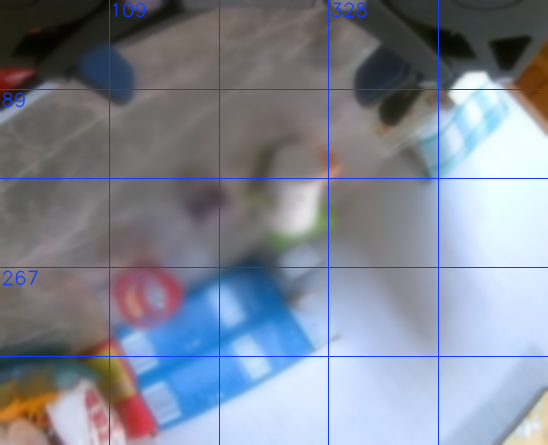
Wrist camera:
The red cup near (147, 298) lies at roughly 37.7cm from the camera.
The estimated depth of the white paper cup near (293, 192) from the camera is 33.8cm.
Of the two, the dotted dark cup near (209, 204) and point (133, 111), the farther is the dotted dark cup near (209, 204).
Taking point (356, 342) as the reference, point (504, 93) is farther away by 24.2cm.
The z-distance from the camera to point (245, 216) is 45.8cm.
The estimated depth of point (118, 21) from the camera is 5.6cm.
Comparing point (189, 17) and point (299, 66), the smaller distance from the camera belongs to point (189, 17).
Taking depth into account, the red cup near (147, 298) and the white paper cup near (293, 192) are 20.5cm apart.
